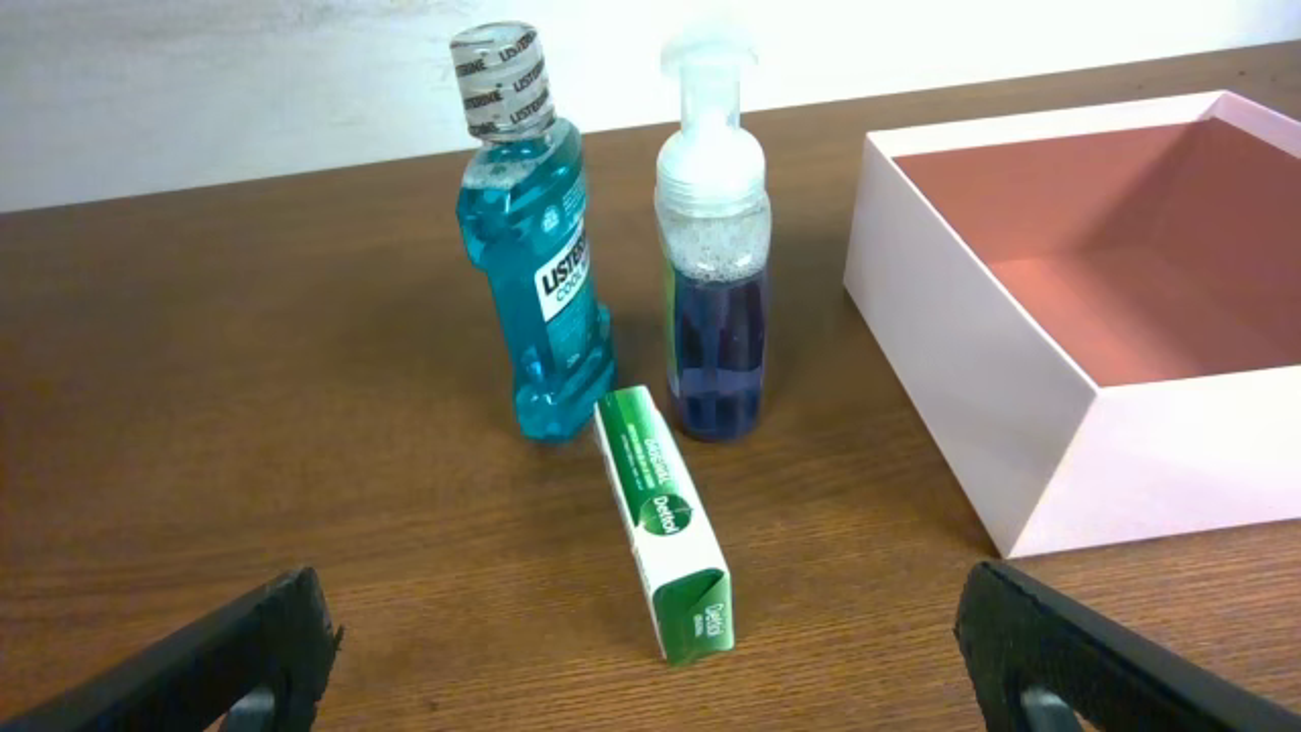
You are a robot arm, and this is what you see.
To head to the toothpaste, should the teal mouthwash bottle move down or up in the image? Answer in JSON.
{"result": "down"}
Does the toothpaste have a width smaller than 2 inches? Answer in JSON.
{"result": true}
